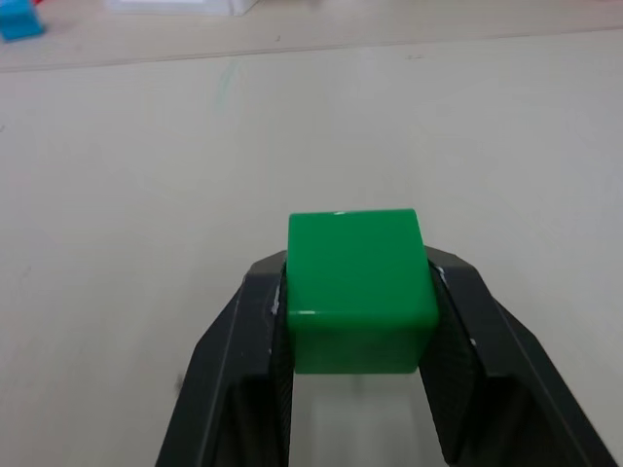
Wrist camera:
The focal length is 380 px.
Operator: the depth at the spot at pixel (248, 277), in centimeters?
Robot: 7.4
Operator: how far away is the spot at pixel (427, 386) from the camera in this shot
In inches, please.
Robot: 3.0
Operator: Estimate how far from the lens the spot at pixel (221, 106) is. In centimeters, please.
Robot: 22.5
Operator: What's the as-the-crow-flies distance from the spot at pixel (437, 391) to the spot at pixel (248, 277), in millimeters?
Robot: 42
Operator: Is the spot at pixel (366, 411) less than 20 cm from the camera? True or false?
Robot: true
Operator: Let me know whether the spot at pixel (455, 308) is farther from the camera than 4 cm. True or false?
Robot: true
